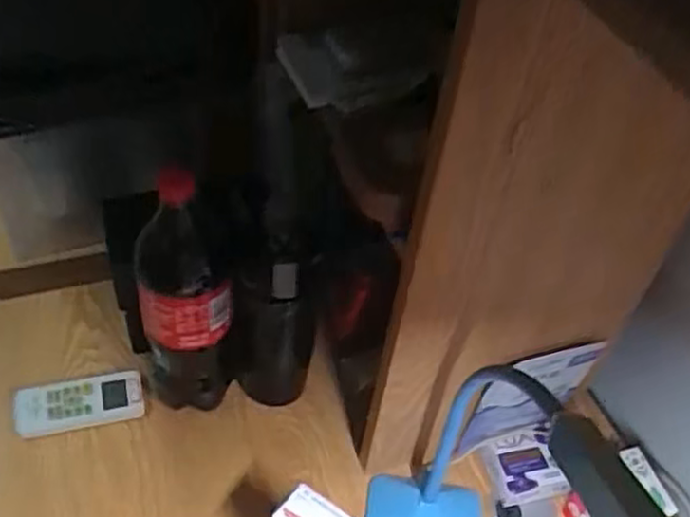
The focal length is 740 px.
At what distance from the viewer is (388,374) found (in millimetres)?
620

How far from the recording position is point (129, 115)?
3.016 ft

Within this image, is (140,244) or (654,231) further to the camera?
(140,244)

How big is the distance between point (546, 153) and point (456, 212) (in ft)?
0.216

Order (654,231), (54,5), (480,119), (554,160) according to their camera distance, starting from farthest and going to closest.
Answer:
(54,5) → (654,231) → (554,160) → (480,119)

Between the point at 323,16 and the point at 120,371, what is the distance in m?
0.412

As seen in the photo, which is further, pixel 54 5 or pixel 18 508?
pixel 54 5

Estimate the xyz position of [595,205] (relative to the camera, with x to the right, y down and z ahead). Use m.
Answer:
(0.176, -0.037, 0.541)

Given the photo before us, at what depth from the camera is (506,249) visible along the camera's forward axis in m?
0.544

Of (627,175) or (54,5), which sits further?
(54,5)

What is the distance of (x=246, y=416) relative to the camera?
0.753 metres

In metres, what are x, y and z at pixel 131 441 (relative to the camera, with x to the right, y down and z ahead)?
(-0.215, 0.185, 0.730)

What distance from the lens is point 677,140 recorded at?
52.3cm

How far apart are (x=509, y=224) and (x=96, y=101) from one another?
0.595m

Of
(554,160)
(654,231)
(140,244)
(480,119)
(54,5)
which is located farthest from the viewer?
(54,5)

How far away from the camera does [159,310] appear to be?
0.642 m

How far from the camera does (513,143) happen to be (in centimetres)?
46.3

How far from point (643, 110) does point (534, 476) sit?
37.5 centimetres

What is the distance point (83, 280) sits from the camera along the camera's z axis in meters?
0.884

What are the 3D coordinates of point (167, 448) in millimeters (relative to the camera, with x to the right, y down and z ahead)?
(-178, 191, 729)

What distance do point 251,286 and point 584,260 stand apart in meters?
0.276

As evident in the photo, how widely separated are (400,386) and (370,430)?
0.200 ft

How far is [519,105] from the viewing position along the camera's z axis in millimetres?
440
